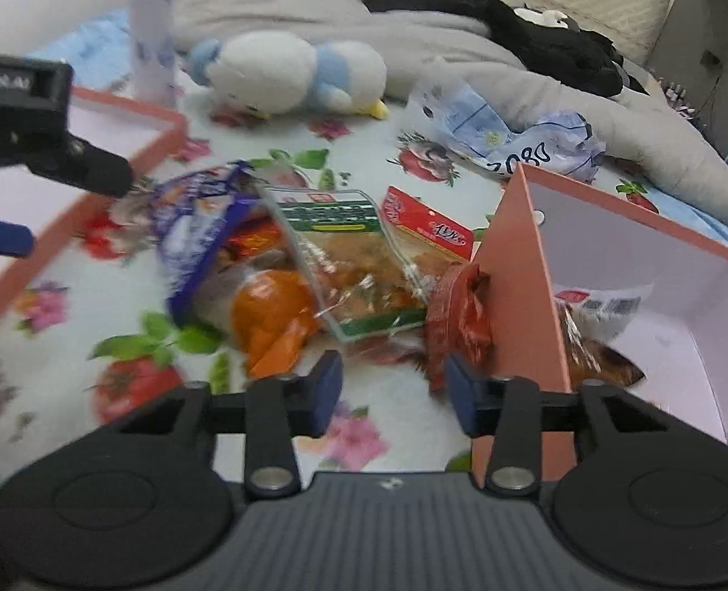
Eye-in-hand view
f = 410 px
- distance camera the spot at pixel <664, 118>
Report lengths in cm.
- 72.8 cm.
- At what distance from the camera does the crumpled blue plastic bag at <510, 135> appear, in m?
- 0.523 m.
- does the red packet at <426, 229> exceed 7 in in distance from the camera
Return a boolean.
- True
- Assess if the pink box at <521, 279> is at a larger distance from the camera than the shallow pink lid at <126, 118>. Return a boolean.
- False
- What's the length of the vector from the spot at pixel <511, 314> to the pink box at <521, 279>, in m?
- 0.024 m.
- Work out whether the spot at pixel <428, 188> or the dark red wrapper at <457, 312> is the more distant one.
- The spot at pixel <428, 188>.
